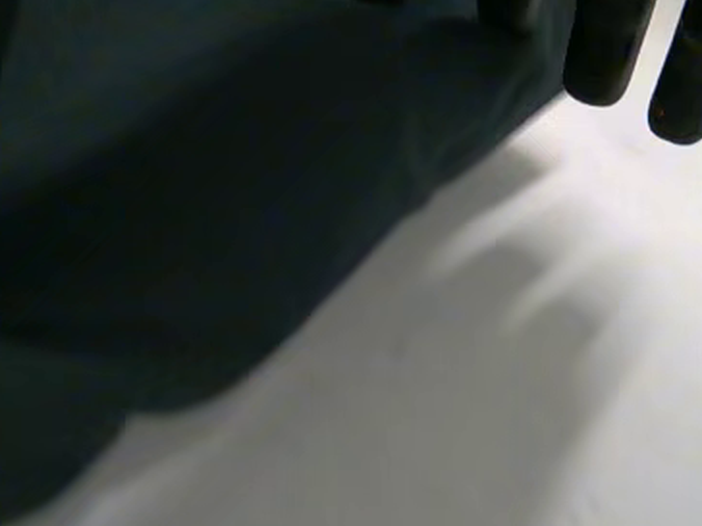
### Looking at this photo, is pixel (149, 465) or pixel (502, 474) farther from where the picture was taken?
That's pixel (502, 474).

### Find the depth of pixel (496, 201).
Maybe 22.6cm.

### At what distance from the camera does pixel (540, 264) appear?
I'd estimate 20.8cm.

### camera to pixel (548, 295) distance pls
Maybe 19.9cm.

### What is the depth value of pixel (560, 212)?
I'd say 23.4cm.

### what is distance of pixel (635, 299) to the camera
21.1cm from the camera.

